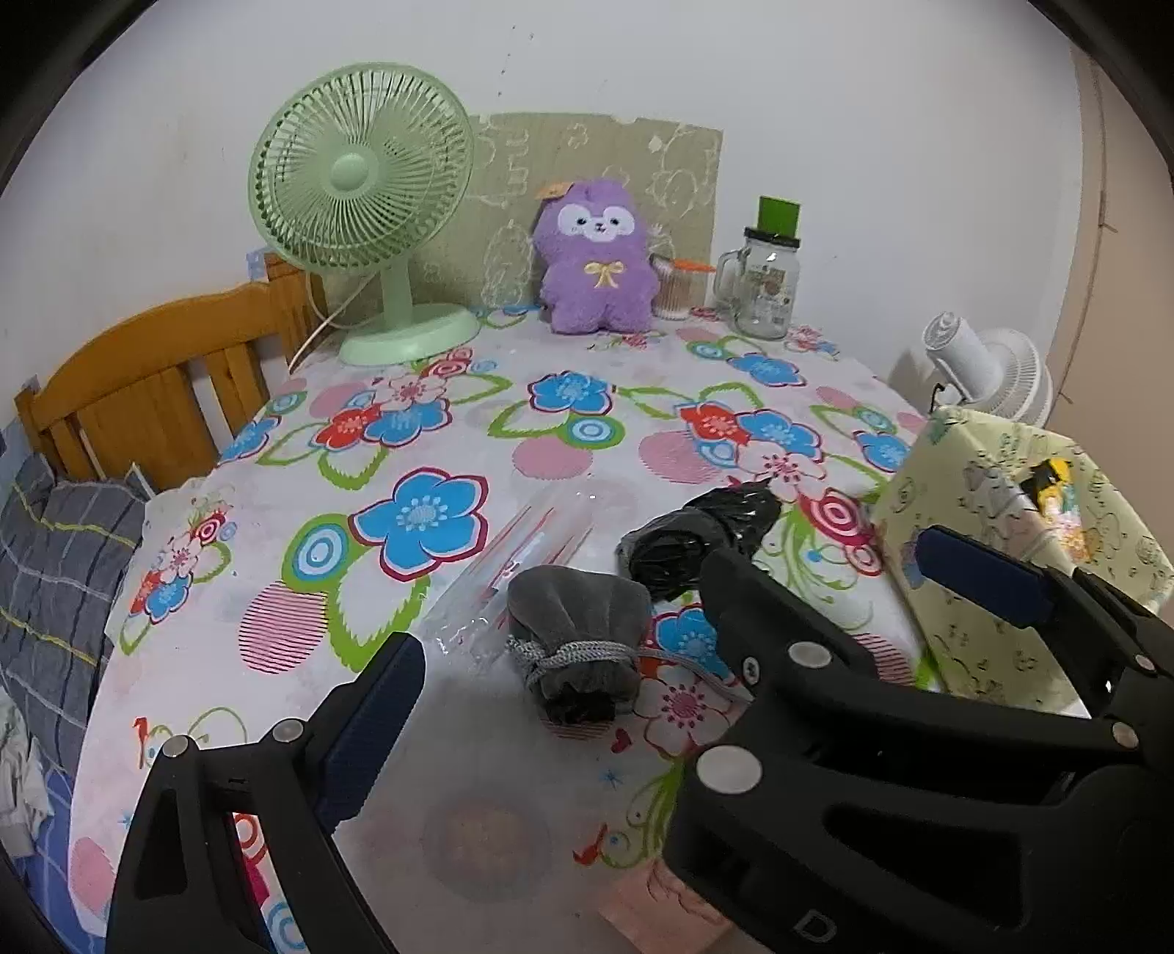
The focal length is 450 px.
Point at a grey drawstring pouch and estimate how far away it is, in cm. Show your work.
Pixel: (580, 639)
Endpoints: (510, 636), (637, 659)
Size in pixels = √((637 - 510)² + (659 - 636)²) = 129 px
Actual size ≈ 4.8 cm
Distance from the camera = focal length · actual size / size in pixels = 450 · 4.8 / 129 = 16.7 cm
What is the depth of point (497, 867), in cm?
12.0
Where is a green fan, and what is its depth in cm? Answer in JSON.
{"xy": [360, 184], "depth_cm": 26.9}
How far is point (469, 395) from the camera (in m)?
0.369
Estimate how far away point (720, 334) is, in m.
0.521
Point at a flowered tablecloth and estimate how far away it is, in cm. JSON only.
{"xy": [412, 456], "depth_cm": 30.1}
